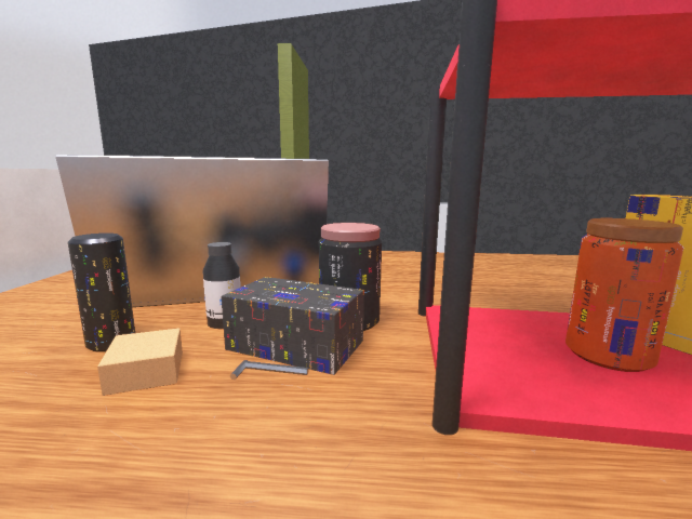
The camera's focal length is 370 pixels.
Please report the distance between the lens and the box seen at (x=141, y=361). Give it in metres.
0.350
If I'm looking through this camera, how far away is the bottle seen at (x=218, y=280) in metres?
0.480
Figure out the depth difference between the can seen at (x=102, y=288) and the closer point (x=669, y=249)
Give it in metres.
0.078
dist point (x=640, y=57) to the bottle seen at (x=218, y=280) in metres?
0.490
Tell which is farther away: point (x=187, y=291) or the jar seen at (x=624, y=292).
point (x=187, y=291)
What is the distance between the box seen at (x=141, y=361) and the can seen at (x=102, y=288), measured point to point in metres?
0.119
